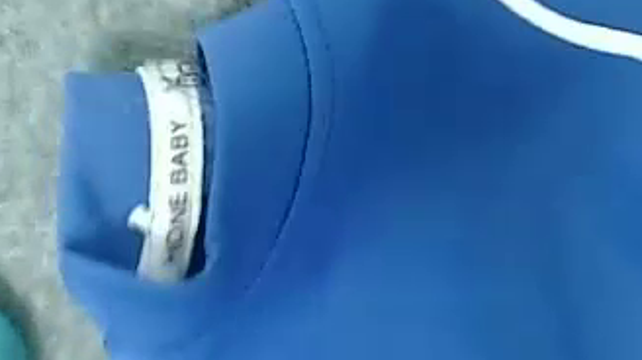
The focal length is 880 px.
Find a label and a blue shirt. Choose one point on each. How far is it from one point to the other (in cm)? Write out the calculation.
Label: pixel (171, 218), depth ~ 19.3 cm
Blue shirt: pixel (545, 270), depth ~ 19.4 cm
Offset across the image ~ 8.3 cm
Depth offset = 19.4 - 19.3 = 0.1 cm
Total distance = sqrt(offset across the image**2 + depth offset**2) = sqrt(8.3**2 + 0.1**2) = 8.3 cm
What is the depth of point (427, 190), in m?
0.200
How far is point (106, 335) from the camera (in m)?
0.201
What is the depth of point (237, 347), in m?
0.200
